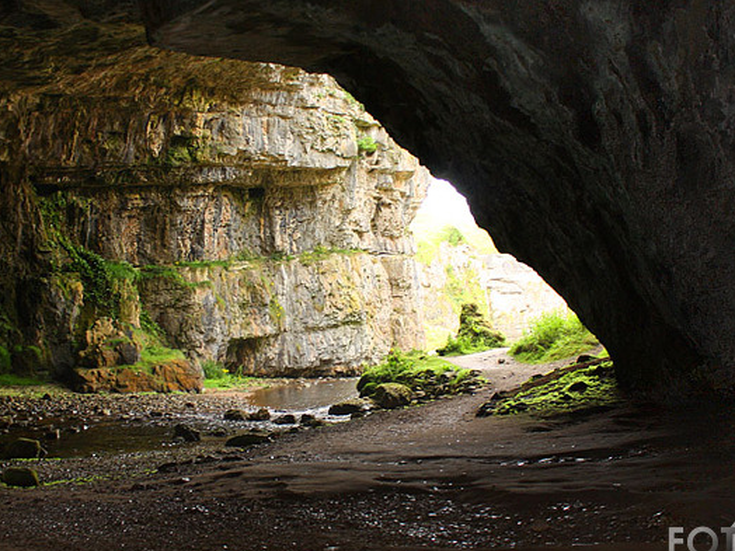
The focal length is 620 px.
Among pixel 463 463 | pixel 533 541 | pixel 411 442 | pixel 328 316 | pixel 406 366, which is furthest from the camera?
pixel 328 316

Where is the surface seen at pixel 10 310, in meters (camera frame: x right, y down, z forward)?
(-10.83, 1.06, 18.91)

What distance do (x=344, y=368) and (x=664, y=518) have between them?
26968 mm

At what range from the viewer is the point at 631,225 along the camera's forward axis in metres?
5.49

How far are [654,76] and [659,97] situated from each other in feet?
0.59

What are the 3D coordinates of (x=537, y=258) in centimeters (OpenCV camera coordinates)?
(202, -20, 735)

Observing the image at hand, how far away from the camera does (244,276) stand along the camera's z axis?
26.2 metres

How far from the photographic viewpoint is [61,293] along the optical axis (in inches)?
766

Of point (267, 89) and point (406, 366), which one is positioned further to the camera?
point (267, 89)

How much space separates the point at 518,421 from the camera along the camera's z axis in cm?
671

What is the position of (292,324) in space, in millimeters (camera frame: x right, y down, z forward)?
(-3340, 2176, 27714)

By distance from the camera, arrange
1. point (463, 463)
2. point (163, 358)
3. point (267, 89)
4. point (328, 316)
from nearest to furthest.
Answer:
point (463, 463) → point (163, 358) → point (267, 89) → point (328, 316)

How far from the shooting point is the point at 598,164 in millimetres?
5467

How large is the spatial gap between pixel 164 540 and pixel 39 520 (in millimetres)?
1326

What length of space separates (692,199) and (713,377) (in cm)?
166

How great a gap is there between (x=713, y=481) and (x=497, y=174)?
13.9ft

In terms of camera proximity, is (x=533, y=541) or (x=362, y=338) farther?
(x=362, y=338)

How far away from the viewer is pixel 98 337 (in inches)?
761

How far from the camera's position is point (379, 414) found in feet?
34.2

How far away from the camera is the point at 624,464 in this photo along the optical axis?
397 centimetres

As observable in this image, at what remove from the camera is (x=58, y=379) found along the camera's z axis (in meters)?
18.5

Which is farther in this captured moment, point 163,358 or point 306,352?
point 306,352

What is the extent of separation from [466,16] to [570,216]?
7.61 ft
